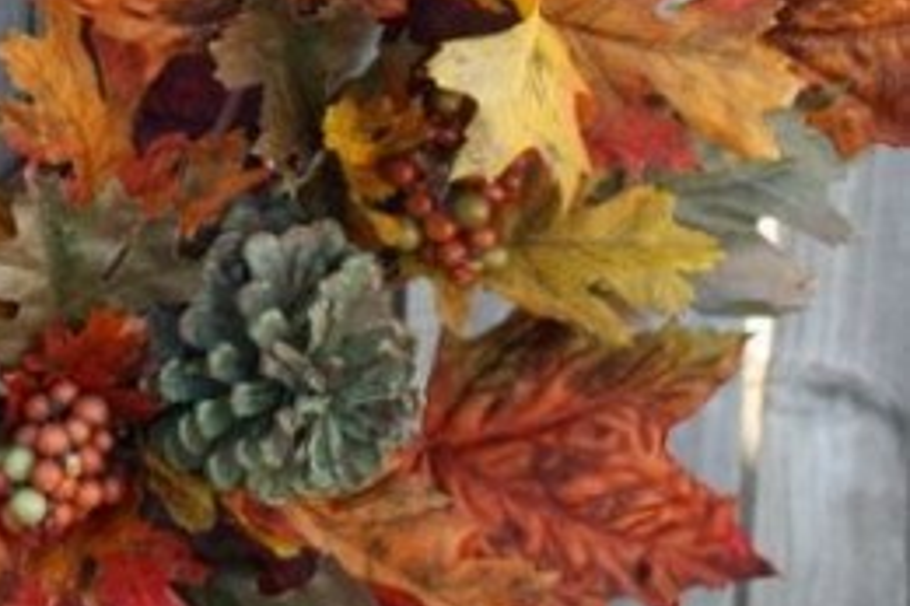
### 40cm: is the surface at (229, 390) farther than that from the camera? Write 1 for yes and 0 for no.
1

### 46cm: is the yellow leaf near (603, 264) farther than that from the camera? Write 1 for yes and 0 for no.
1

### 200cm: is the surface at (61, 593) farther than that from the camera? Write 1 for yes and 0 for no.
0

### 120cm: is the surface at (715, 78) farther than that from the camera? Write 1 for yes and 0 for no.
0

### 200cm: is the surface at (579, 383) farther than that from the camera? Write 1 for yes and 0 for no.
0

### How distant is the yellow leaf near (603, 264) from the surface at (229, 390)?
3.7in

